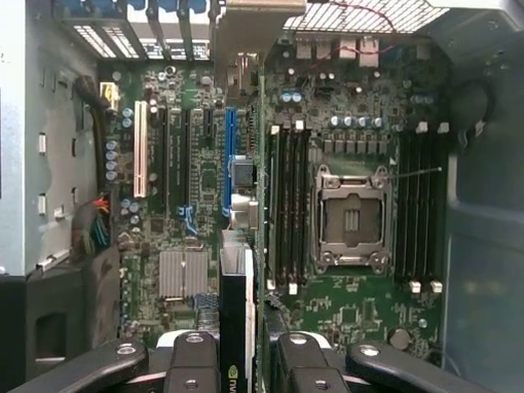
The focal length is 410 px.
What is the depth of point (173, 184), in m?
0.375
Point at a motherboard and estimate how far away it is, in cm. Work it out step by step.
Position in the image: (338, 130)
Edges: (111, 193), (444, 198)
Apparent span = sqrt((444 - 111)^2 + (198 - 193)^2) = 333 px
Actual span: about 31.2 cm
Depth = focal length * actual span / apparent span = 410 * 31.2 / 333 = 38.4 cm
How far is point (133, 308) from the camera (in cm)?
37.9
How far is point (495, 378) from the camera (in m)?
0.311
